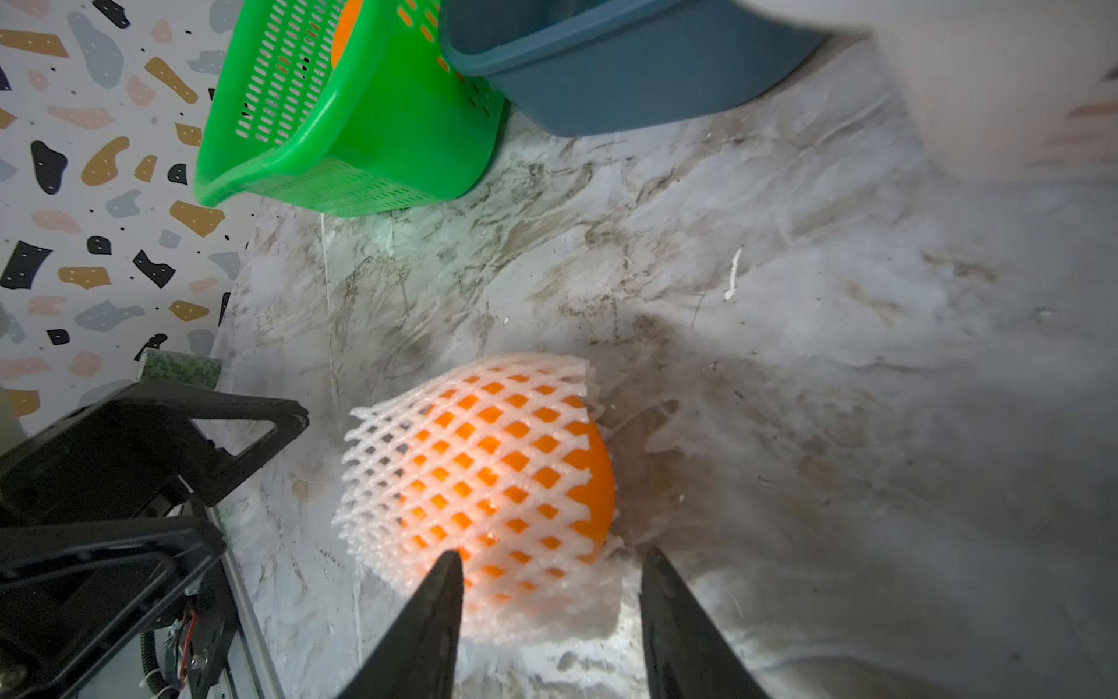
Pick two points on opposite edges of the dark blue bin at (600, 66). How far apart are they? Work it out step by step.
True size ≈ 12.4 cm
Edge pixels: (455, 68), (795, 68)
Size in pixels = 795 − 455 = 340 px
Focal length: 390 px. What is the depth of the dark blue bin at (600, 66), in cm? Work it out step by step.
Distance = focal length × true size ÷ size in pixels = 390 × 12.4 ÷ 340 = 14.2 cm
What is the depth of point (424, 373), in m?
0.239
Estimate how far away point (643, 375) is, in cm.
15.5
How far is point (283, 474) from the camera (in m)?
0.325
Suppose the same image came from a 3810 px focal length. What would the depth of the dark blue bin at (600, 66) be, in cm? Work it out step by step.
Distance = focal length × true size ÷ size in pixels = 3810 × 12.4 ÷ 340 = 139.0 cm
